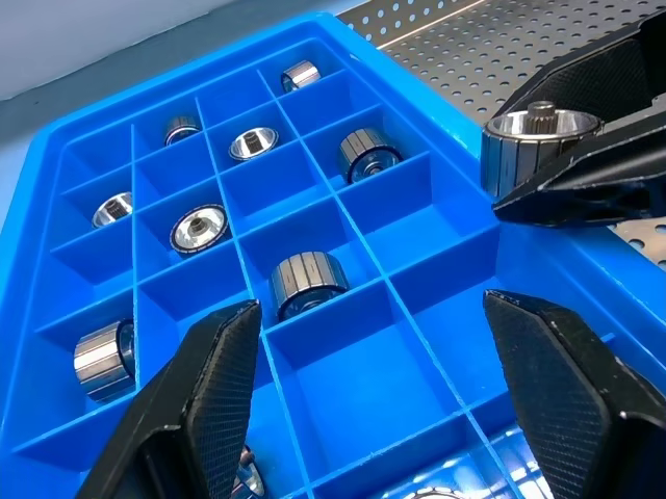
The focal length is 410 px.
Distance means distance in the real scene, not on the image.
How far would I have to move to get from point (22, 289) to point (155, 237) in a straight line?
=> approx. 6.7 cm
How far from the camera would you say point (22, 289) is?
=> approx. 18.9 cm
How far away from the viewer does point (197, 467) sit?
=> approx. 6.4 cm
Checking: how far is point (462, 141) from my camera right now?
=> approx. 17.3 cm
How far is point (288, 375) from where the picture was taken?
=> approx. 16.4 cm
Is it the case that point (500, 465) lies farther from the camera than point (274, 210)? Answer yes or no.
=> no
How far apart, point to point, are point (462, 141) and point (288, 375)?
=> approx. 12.1 cm
depth of point (155, 237)
=> approx. 23.3 cm
